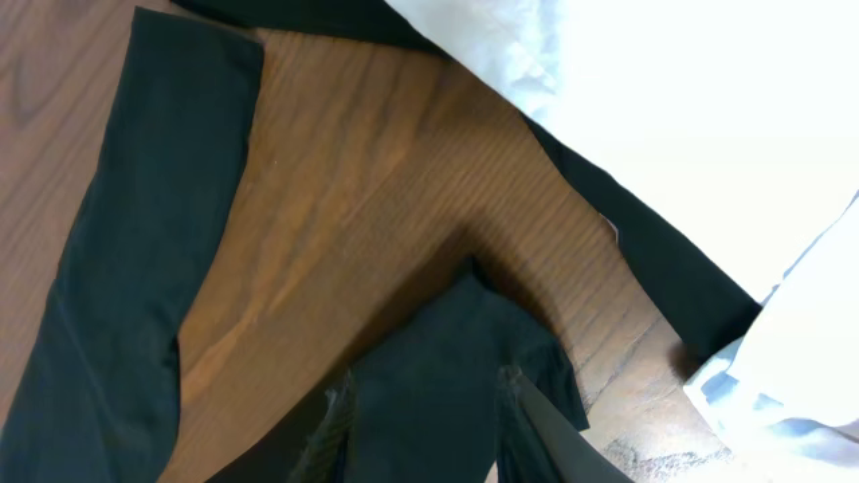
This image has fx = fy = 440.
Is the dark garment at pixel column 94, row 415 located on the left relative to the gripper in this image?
Yes
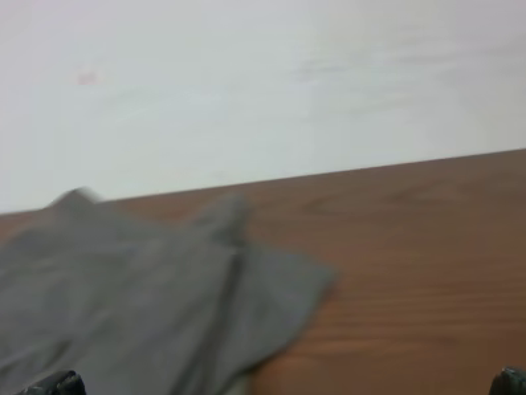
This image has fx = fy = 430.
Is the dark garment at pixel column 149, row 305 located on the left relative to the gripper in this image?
Yes
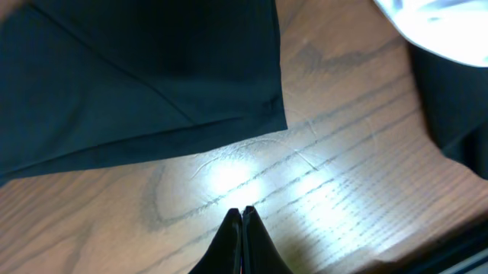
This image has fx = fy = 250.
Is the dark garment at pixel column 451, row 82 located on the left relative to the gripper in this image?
No
